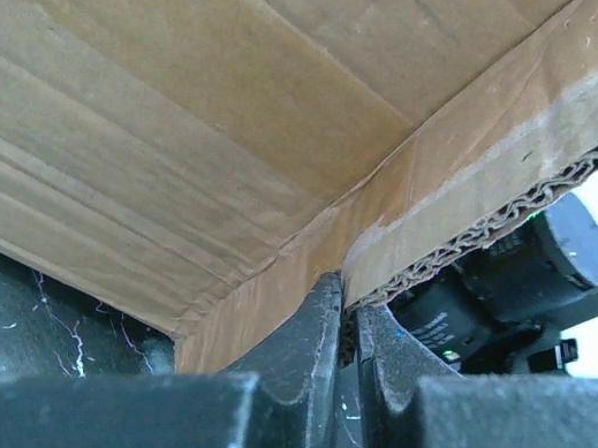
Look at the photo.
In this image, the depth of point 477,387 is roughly 3.2 centimeters.
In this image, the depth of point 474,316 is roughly 25.2 centimeters.
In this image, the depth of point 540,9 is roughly 12.4 centimeters.
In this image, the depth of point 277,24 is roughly 14.8 centimeters.
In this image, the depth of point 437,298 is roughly 24.8 centimeters.
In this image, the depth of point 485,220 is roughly 10.6 centimeters.
